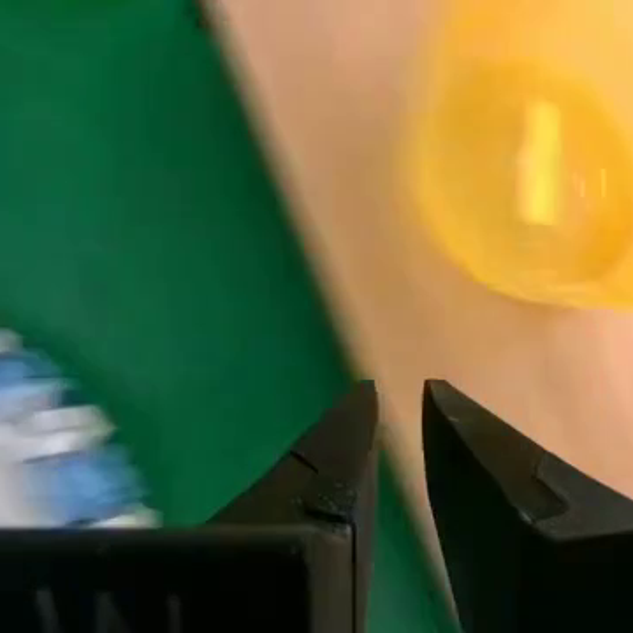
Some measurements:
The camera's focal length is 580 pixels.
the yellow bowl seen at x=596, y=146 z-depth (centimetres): 19.5
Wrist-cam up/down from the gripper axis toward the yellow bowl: up
